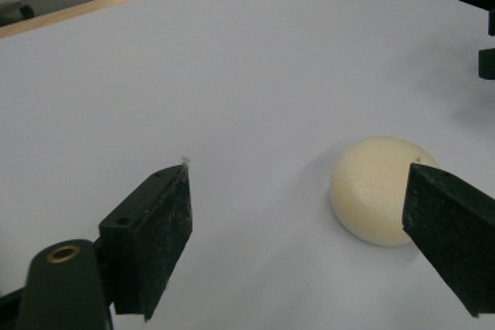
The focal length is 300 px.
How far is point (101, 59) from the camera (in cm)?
28.7
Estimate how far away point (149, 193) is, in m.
0.080
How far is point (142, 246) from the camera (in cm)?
6.8
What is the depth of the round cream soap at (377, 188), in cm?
19.1
